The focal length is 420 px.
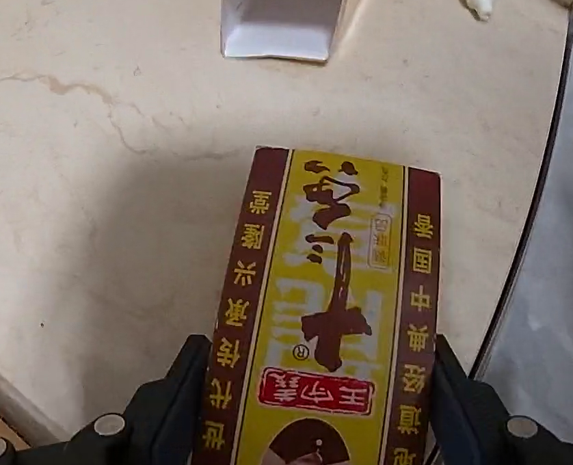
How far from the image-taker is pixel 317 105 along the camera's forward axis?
0.165 m

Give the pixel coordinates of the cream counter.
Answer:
(39, 131)

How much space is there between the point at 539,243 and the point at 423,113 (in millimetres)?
71

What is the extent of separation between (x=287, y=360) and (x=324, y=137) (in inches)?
3.57

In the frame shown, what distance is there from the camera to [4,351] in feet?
0.417

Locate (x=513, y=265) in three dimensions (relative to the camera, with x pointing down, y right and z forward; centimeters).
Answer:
(1.2, 8.5, 14.1)

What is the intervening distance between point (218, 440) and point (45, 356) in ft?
0.252

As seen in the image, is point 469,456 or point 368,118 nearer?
point 469,456

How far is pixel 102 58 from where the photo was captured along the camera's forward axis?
0.594 ft

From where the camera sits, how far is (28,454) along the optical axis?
0.225ft

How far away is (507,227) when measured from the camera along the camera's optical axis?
0.472 feet

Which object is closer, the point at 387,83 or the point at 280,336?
the point at 280,336

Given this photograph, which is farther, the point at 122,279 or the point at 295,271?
the point at 122,279

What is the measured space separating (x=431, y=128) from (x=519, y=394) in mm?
108

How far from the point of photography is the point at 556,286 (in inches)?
5.37

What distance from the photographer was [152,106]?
0.167 metres

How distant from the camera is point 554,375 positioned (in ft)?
0.407

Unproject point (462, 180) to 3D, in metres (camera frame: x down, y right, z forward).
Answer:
(-0.020, 0.067, 0.151)
